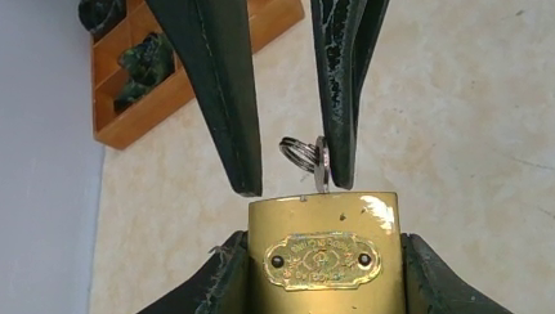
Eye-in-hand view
### So how far away from us is pixel (244, 28) in this picture (inches)? Round it.
6

### How far into the scene is pixel (407, 61), counting from the camera (inches)? Round it.
22

### What's the z-distance of pixel (367, 290) from the camera (inches)? Round it.
5

### Is pixel (305, 86) more in the foreground than pixel (419, 225)?
No

